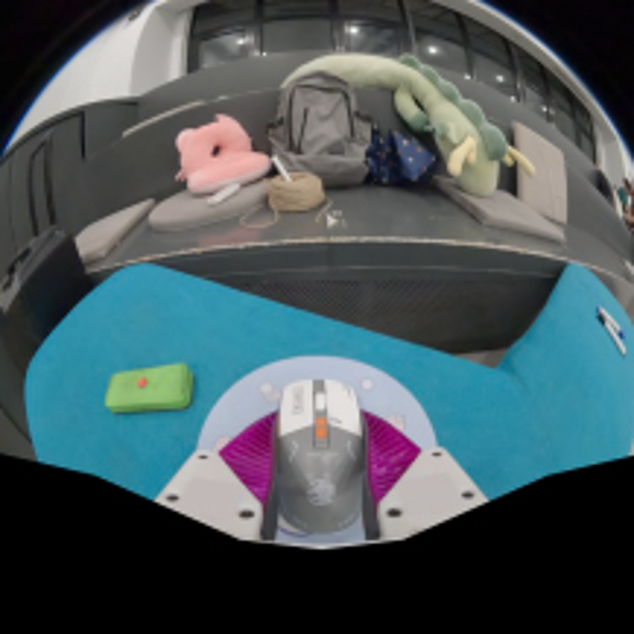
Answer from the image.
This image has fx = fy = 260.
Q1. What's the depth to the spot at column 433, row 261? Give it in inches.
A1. around 19.7 inches

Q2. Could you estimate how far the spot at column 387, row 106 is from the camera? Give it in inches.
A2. around 26.7 inches

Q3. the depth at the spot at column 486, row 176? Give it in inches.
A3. around 23.2 inches

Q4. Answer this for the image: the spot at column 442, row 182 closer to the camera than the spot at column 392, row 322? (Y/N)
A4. N

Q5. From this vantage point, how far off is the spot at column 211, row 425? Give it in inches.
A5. around 7.9 inches

